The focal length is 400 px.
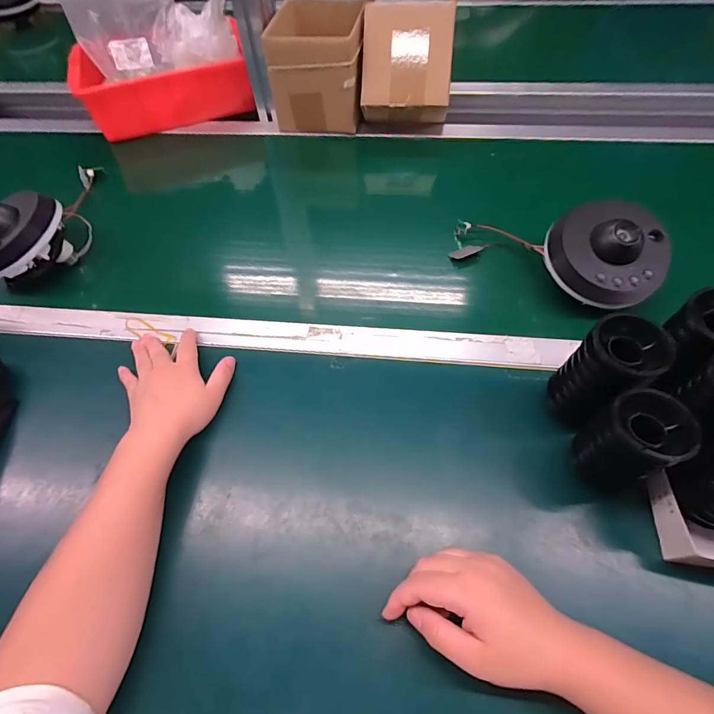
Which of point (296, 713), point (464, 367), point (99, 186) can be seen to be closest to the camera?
point (296, 713)

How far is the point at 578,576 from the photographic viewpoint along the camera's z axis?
33.2 cm

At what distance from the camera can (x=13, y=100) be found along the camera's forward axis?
2.732 feet

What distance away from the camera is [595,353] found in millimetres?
326

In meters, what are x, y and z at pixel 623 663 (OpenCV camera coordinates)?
(0.175, 0.201, 0.261)

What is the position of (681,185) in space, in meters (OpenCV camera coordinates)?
(1.000, -0.529, 1.270)

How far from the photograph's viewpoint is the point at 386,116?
0.68 metres

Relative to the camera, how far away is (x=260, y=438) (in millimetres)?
408

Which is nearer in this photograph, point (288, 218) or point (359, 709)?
point (359, 709)

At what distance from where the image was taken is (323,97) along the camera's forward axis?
65.6cm

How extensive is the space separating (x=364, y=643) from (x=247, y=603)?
10.1 cm

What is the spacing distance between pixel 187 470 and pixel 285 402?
11.4 centimetres

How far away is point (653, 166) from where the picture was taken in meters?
1.28

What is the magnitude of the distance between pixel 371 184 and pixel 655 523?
2.233 ft

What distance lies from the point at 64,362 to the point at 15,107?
2.447 ft

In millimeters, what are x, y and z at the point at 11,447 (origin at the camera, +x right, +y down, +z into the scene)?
(-362, 96, 417)

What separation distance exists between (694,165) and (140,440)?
5.347ft

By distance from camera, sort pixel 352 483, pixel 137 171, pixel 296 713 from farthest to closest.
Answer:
pixel 137 171 > pixel 352 483 > pixel 296 713

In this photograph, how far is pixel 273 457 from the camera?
39.8cm

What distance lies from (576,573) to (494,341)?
23.8cm

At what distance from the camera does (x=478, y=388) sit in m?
0.43

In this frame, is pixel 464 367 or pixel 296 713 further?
pixel 464 367

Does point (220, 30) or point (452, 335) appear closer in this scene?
point (452, 335)
